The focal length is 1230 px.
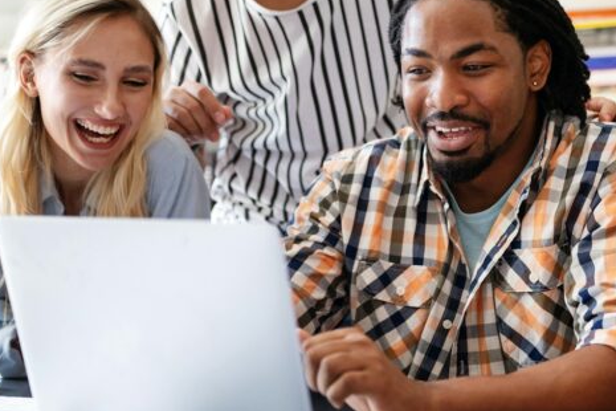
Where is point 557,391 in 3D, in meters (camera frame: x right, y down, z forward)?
(0.25, 0.18, 1.23)

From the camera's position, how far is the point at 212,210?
251 cm

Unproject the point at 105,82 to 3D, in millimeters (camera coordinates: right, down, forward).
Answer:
(-330, -200, 1998)

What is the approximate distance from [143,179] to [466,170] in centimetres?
61

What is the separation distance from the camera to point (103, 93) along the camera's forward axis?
1.99 meters

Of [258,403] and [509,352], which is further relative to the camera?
[509,352]

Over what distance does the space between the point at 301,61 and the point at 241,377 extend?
3.96ft

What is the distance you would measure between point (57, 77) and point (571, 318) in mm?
942

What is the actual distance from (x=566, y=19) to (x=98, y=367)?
95cm

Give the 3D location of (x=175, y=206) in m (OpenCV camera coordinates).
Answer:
(-0.22, 0.00, 2.06)

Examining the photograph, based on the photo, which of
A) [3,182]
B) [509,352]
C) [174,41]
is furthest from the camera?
[174,41]

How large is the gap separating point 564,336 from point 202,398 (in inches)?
22.8

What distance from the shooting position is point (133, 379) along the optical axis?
113 centimetres

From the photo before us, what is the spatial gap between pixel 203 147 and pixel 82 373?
124 centimetres

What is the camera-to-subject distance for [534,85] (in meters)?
1.71

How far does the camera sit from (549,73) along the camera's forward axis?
1.73 metres

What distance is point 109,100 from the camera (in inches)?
78.1

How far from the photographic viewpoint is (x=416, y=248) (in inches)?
64.1

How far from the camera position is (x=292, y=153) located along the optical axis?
2.27 m

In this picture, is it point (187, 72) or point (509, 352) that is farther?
point (187, 72)

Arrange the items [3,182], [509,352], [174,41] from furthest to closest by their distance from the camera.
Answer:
[174,41], [3,182], [509,352]

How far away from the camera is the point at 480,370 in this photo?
155cm

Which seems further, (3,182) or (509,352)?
(3,182)
